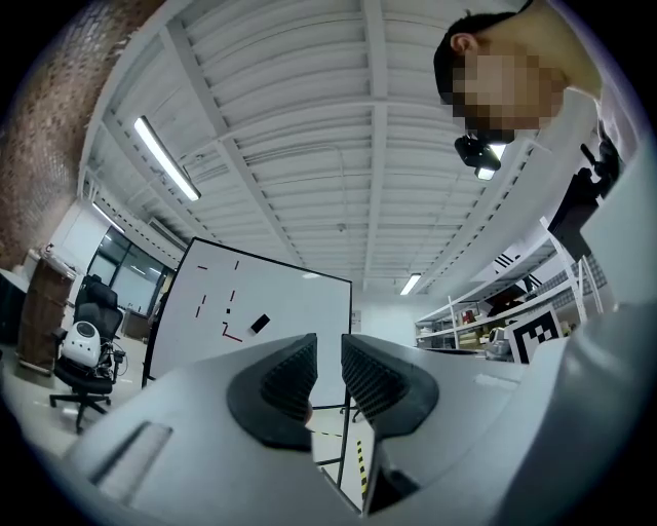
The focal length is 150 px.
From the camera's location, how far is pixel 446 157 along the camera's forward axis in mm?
1229

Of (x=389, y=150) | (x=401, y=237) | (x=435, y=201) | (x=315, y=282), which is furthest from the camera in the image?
(x=401, y=237)

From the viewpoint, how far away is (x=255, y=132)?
122.6 cm

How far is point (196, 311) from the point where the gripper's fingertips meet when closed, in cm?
96.0

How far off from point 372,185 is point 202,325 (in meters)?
1.900

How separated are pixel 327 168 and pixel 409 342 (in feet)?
14.405

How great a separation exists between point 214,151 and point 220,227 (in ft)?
5.379

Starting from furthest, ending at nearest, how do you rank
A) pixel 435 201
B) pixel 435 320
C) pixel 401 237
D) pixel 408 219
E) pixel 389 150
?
1. pixel 435 320
2. pixel 401 237
3. pixel 408 219
4. pixel 435 201
5. pixel 389 150

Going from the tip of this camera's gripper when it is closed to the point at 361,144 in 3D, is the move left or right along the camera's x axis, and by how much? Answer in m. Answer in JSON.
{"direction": "right", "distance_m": 0.328}

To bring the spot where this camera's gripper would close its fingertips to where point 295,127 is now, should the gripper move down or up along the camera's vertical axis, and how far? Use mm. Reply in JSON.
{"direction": "up", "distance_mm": 1331}

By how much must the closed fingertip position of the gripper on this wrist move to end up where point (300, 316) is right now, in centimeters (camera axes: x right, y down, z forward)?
(-18.2, 30.3, 81.5)

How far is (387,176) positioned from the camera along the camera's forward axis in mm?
1580

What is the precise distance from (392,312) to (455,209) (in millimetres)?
3146

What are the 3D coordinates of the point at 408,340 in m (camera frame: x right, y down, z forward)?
(2.151, 2.171, 3.616)

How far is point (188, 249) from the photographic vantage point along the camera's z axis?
2.568 feet

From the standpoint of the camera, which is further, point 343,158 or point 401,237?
point 401,237

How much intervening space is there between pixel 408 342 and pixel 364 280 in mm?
2108

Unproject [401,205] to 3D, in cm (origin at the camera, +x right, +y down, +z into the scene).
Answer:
(100.3, -73.7, 192.4)

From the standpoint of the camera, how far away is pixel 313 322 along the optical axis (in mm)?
948

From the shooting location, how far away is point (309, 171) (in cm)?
163.3

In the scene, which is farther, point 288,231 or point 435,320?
point 435,320

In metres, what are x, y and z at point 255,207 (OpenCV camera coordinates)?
(-0.980, -0.714, 1.906)

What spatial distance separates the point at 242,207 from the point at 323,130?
65.21 inches

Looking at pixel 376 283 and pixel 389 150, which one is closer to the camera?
pixel 389 150

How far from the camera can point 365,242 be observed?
2740mm

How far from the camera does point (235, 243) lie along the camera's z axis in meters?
3.142

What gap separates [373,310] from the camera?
406.1 cm
